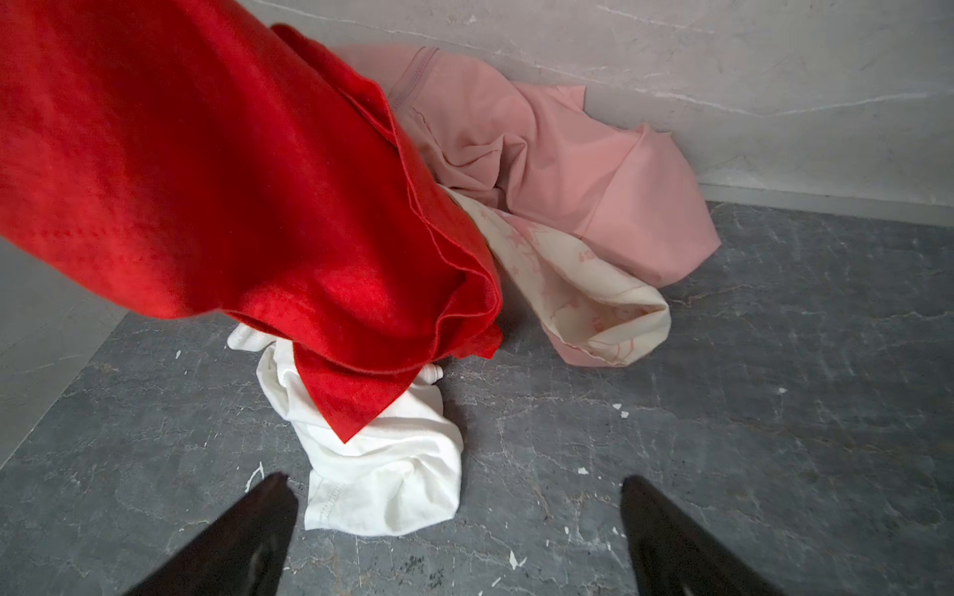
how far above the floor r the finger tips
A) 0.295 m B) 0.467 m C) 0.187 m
C
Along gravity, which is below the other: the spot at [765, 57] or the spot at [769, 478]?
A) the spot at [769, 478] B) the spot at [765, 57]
A
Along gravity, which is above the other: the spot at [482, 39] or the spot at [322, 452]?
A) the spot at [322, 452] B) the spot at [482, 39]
B
